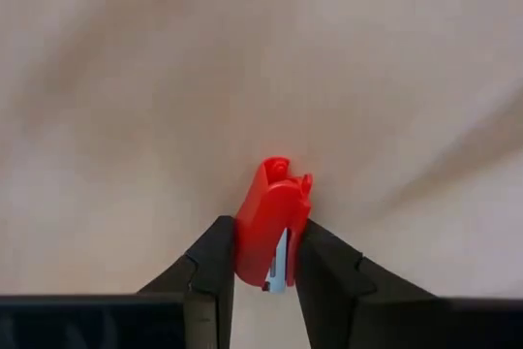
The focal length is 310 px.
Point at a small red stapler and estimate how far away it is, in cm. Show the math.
Position in the image: (272, 236)
Endpoints: (257, 286), (285, 158)
Size in the image = √((285 − 257)² + (286 − 158)²) = 131 px
Physical size ≈ 4.1 cm
Depth = focal length × physical size / size in the image = 310 × 4.1 / 131 = 9.7 cm
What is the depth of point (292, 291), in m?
0.142
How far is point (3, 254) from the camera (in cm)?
13.2
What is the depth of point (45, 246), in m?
0.130
